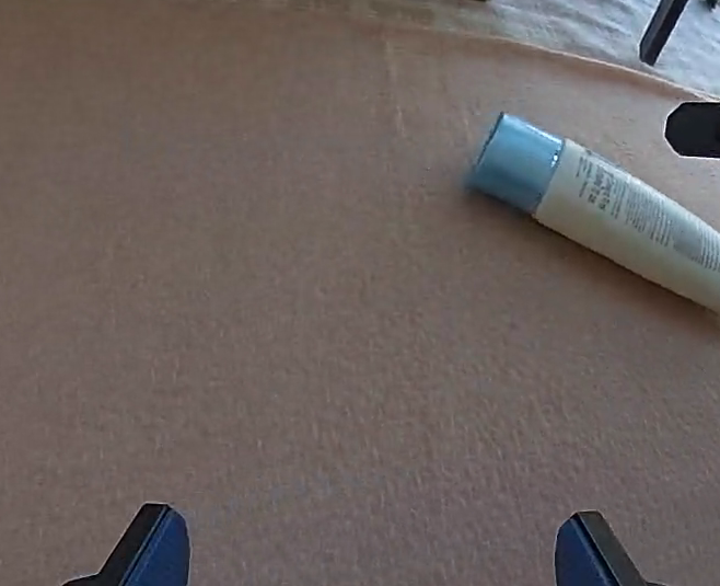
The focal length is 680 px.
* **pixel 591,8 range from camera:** 42.7 centimeters
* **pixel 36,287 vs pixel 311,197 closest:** pixel 36,287
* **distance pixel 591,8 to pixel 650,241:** 25.1 centimeters
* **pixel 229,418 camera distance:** 20.0 centimeters
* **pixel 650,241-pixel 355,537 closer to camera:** pixel 355,537
